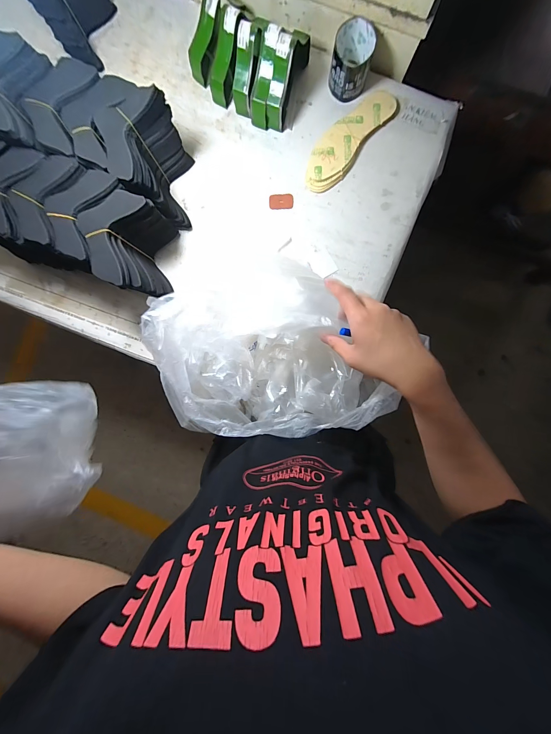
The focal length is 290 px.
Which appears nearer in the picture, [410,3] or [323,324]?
[323,324]

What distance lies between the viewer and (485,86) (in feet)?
2.190

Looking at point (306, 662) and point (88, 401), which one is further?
point (88, 401)

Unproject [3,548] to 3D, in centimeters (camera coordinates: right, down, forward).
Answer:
(-29.7, 19.8, 31.2)

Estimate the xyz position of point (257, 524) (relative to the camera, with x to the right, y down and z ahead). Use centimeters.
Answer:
(-1.7, 14.4, 26.2)

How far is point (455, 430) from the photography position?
1.063ft

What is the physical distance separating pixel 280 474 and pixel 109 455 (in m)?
1.592

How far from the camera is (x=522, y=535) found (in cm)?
28.5

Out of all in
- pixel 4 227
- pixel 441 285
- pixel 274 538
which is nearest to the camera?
pixel 274 538

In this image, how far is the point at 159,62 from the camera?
60.2 centimetres

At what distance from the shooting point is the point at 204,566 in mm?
237

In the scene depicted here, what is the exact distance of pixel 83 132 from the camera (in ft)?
1.473

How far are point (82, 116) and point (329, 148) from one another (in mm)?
437

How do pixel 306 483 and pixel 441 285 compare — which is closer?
pixel 306 483

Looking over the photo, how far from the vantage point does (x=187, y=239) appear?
1.967ft

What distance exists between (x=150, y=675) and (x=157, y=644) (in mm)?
16

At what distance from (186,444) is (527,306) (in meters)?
1.912

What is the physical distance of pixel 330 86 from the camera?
0.591 meters

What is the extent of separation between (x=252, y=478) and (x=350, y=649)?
18.5 cm

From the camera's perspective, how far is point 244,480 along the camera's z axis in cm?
33.6

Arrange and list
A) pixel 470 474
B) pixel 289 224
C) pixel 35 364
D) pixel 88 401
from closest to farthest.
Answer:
pixel 470 474
pixel 88 401
pixel 289 224
pixel 35 364

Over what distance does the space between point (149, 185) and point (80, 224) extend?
0.126m

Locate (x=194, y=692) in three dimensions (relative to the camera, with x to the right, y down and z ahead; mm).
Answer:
(-48, 190, 167)
